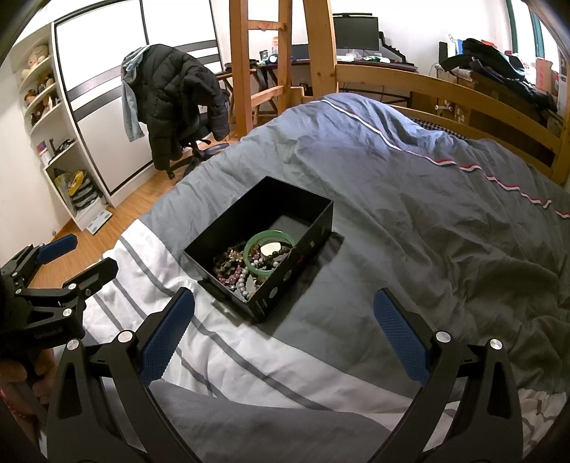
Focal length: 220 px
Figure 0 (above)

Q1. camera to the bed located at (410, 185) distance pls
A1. About 14.1 inches.

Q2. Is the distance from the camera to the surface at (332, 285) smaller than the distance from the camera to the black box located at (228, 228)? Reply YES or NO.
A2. YES.

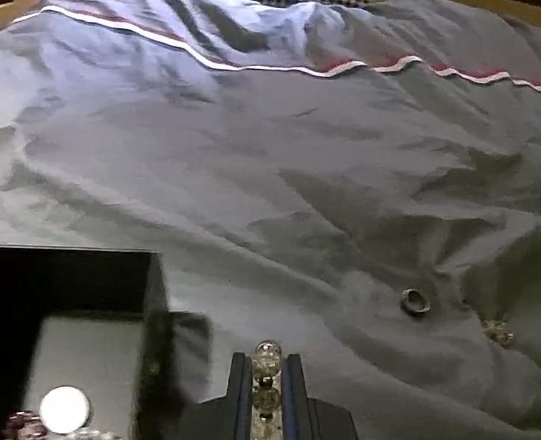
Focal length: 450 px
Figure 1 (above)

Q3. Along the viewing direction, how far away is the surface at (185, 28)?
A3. About 19.5 inches.

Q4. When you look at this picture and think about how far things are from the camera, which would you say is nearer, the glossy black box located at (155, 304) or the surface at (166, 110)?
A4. The glossy black box located at (155, 304).

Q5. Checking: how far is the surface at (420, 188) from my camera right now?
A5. About 13.9 inches.

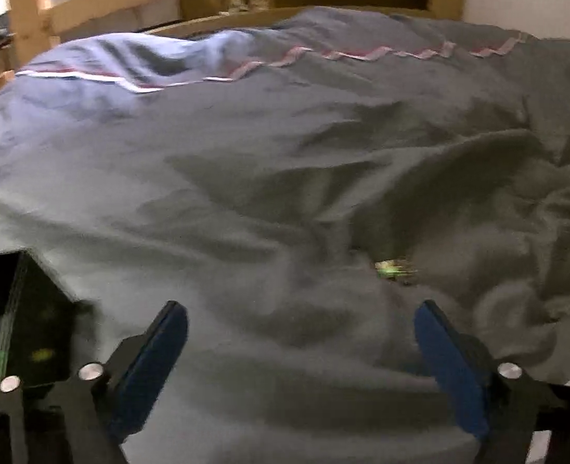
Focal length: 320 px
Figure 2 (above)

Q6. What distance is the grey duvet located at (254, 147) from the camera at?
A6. About 10.1 inches.

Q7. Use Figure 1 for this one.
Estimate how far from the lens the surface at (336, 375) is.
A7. About 10.0 inches.

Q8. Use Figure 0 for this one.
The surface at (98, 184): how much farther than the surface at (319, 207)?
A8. About 42.4 inches.

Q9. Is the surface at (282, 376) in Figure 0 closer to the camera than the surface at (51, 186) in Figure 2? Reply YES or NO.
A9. YES.

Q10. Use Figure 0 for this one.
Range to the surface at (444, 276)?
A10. About 9.6 inches.

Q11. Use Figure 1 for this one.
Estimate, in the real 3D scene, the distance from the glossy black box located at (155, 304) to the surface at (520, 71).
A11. About 21.4 inches.

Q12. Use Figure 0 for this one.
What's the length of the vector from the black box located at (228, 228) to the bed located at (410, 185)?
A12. About 12.9 inches.

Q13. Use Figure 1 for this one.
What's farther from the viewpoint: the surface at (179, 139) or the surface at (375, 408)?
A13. The surface at (179, 139).

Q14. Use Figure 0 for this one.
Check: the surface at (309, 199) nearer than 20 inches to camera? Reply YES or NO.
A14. YES.

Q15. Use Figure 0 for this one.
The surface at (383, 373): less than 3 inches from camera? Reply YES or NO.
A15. NO.

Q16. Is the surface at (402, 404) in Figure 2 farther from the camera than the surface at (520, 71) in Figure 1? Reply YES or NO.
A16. NO.

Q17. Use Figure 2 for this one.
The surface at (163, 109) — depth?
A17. About 13.5 inches.

